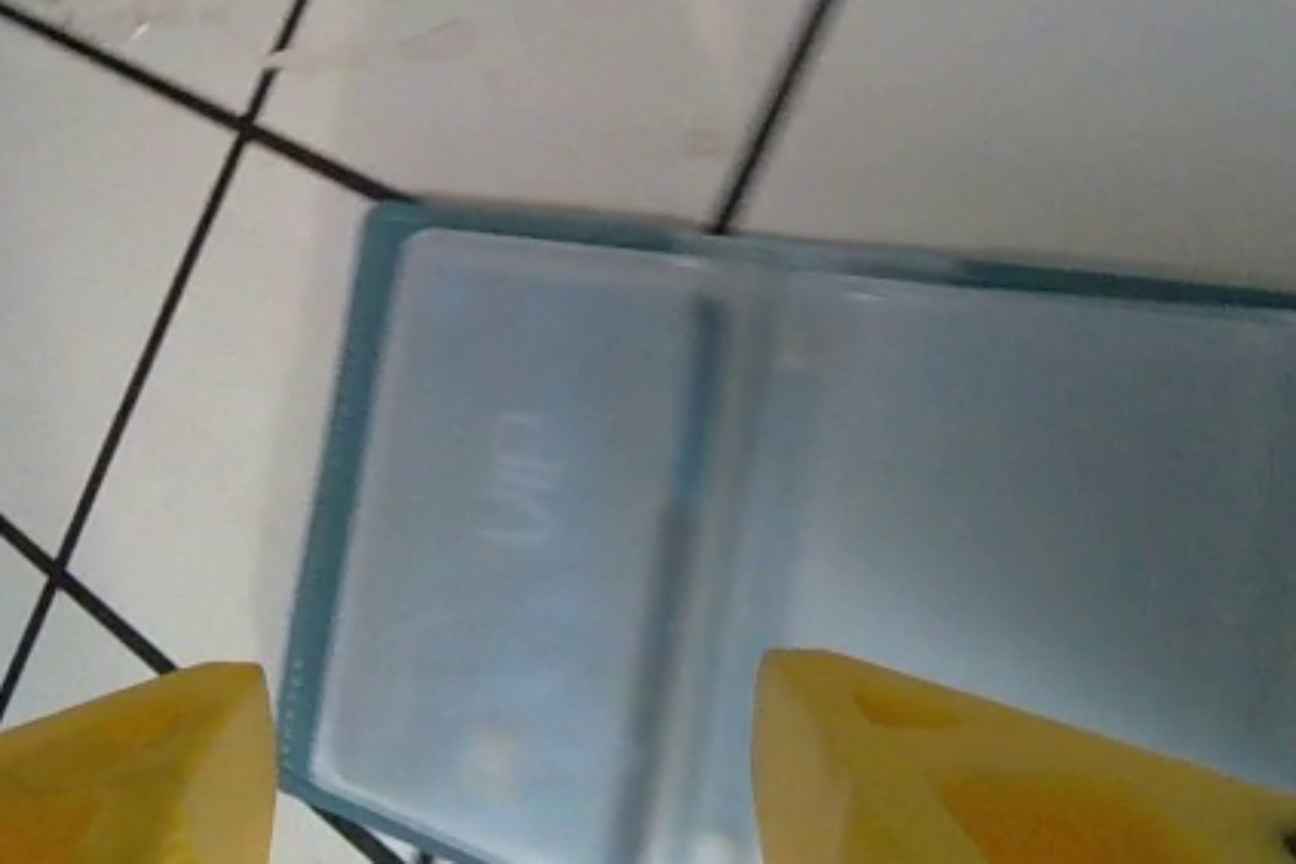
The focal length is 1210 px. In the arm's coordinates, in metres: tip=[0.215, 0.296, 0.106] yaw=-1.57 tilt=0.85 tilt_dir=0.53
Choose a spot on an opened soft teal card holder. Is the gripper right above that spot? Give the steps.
Opened soft teal card holder: pixel (822, 571)
Where the gripper would land: (833, 647)
Gap right in the picture ≈ 0.001 m
Gap up in the picture ≈ 0.010 m
Picture right, in the arm's axes = (cos(yaw), sin(yaw)) = (cos(-1.57), sin(-1.57)) = (0.001, -1.000)
Picture up, in the arm's axes = (-sin(yaw), cos(yaw)) = (1.000, 0.001)
Move = gap right * picture right + gap up * picture up = 0.001 * (0.001, -1.000) + 0.010 * (1.000, 0.001) = (0.010, -0.001) m
New position = tip + move = (0.215, 0.296) + (0.010, -0.001) = (0.225, 0.295) m
Distance to move = sqrt(0.010^2 + (-0.001)^2) = 0.010 m
Lined up (within 0.02 m)? 0.010 < 0.02, so yes
